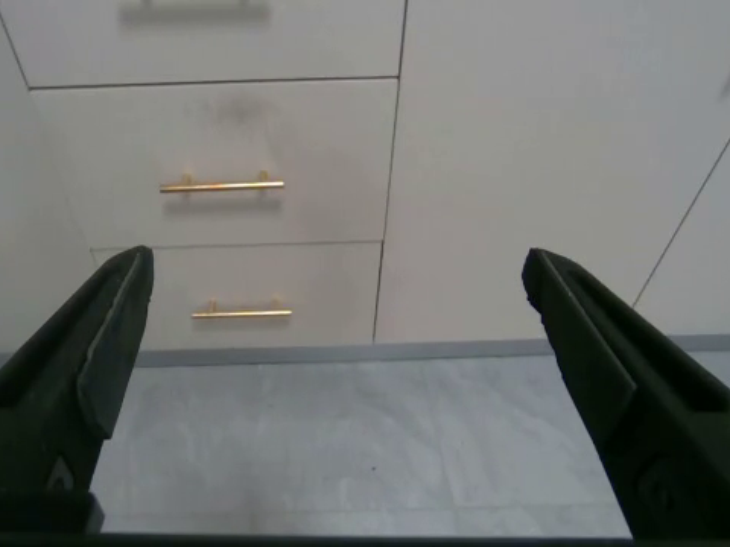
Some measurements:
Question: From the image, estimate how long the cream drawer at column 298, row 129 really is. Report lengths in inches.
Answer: 15.7 in

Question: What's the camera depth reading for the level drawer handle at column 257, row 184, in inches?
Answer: 24.8 in

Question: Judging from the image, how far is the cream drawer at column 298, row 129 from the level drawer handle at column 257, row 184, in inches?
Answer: 3.4 in

